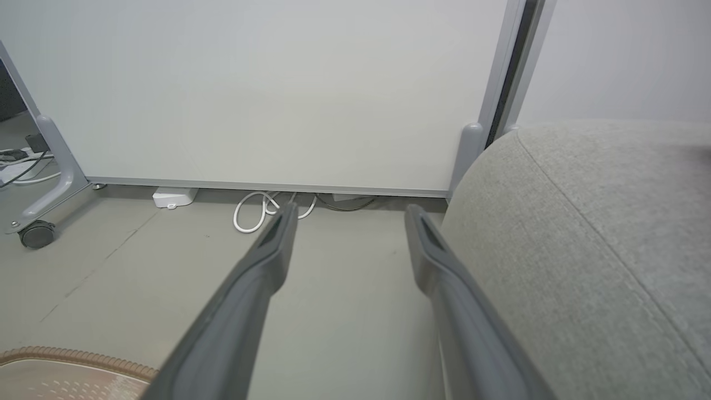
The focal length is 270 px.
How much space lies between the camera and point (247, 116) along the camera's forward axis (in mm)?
564

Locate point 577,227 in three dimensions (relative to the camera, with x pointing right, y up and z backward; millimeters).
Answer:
(131, -17, -154)

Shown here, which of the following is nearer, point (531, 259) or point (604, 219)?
point (604, 219)

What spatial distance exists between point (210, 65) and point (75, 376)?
50.4 centimetres

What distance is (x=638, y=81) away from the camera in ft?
1.516

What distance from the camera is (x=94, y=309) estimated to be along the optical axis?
0.470 metres

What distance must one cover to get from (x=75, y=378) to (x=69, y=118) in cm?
60.7

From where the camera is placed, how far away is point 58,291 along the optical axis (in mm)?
498

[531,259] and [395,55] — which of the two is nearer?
[531,259]

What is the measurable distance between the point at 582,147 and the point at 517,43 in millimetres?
362

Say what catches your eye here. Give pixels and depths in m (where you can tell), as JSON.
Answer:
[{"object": "white cable", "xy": [255, 213]}, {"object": "seat", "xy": [583, 233], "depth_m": 0.149}, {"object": "castor", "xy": [36, 234]}, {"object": "white partition panel", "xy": [266, 89], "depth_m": 0.529}]

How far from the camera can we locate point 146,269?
1.787ft

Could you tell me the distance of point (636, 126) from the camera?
220 mm

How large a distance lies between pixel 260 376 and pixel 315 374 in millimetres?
80

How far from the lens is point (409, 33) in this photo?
17.95 inches

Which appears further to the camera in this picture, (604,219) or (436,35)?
(436,35)

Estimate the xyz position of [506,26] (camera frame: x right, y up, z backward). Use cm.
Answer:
(25.5, 28.6, -43.9)

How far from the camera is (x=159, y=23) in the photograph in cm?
47.1
